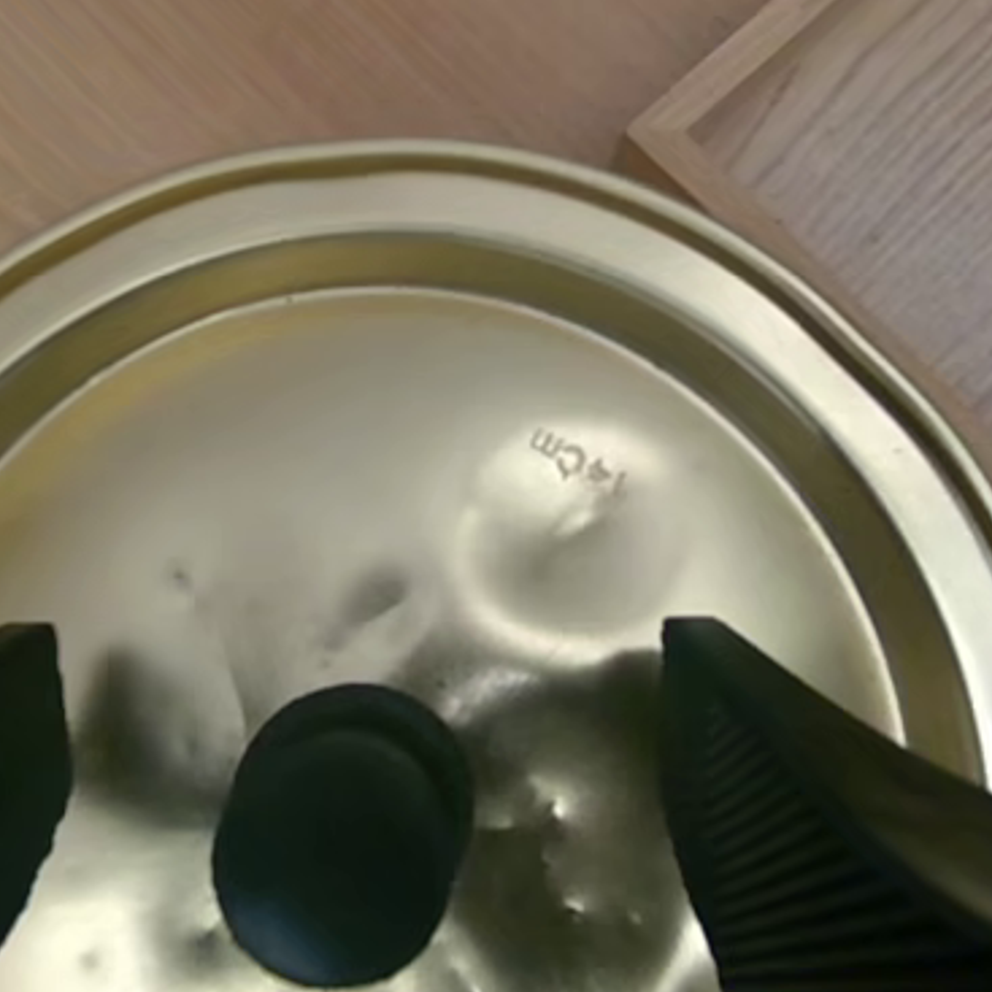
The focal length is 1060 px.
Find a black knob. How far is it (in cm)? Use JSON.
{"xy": [344, 831], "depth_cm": 10.0}
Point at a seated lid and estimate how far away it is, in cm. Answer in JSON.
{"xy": [401, 433], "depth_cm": 13.8}
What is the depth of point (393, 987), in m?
0.120
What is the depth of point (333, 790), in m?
0.101
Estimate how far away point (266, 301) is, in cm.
14.3
